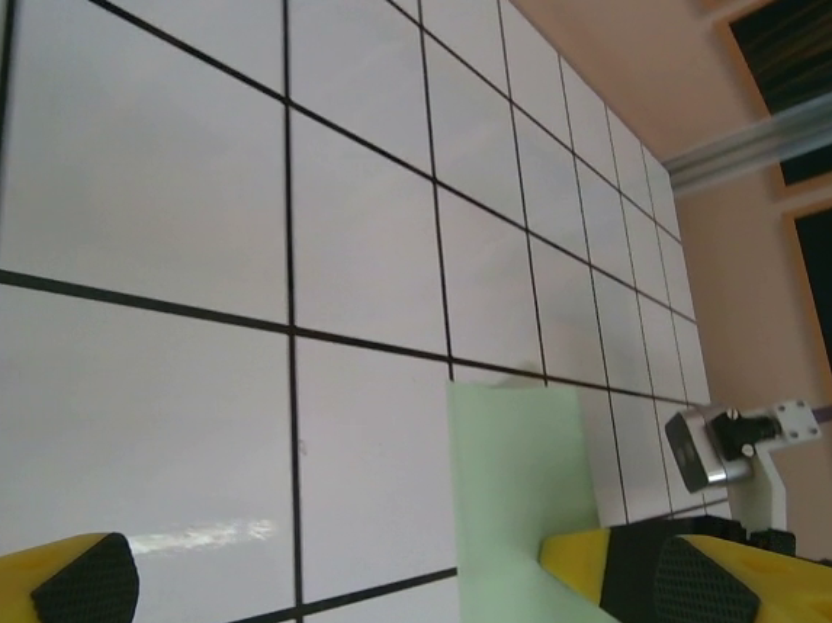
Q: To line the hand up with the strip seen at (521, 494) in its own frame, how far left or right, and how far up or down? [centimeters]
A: 7.1 centimeters to the right and 13.8 centimeters down.
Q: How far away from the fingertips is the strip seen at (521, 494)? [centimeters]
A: 23.7 centimeters.
